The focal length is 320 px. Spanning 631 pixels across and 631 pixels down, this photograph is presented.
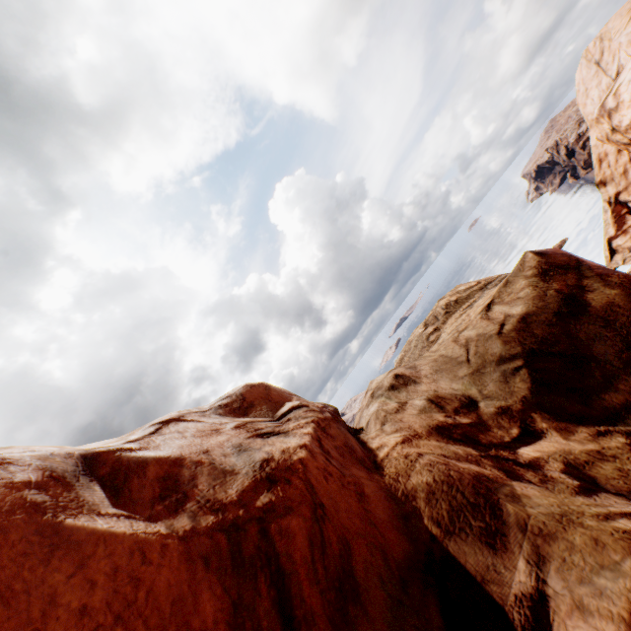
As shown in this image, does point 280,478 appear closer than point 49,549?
No

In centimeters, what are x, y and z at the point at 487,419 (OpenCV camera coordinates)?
(348, 211, 639)

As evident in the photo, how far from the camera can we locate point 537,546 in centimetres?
322

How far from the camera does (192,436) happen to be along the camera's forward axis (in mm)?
5605

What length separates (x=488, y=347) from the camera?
752cm

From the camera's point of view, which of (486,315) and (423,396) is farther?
(486,315)

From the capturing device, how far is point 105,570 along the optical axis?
2609 millimetres

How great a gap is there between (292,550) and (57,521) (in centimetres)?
214

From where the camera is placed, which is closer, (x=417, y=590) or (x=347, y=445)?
(x=417, y=590)

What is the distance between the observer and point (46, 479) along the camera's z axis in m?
3.28

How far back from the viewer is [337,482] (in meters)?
4.50

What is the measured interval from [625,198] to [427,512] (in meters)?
77.6

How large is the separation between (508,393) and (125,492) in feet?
22.6

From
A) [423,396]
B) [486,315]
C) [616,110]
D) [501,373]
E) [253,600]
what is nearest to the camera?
[253,600]

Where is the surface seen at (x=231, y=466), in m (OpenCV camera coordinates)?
(-1.20, 2.16, 4.51)

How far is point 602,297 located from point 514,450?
3561mm

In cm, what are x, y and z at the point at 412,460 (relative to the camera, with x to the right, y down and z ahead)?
(156, 234, 508)

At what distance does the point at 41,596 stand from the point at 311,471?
2823mm

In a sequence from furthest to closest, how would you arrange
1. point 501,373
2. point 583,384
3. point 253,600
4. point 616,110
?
point 616,110, point 501,373, point 583,384, point 253,600

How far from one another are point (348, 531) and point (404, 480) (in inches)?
51.5

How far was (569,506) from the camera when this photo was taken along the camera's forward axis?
3.72 metres

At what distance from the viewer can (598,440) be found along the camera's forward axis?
5000mm

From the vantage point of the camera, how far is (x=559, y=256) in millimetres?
7656
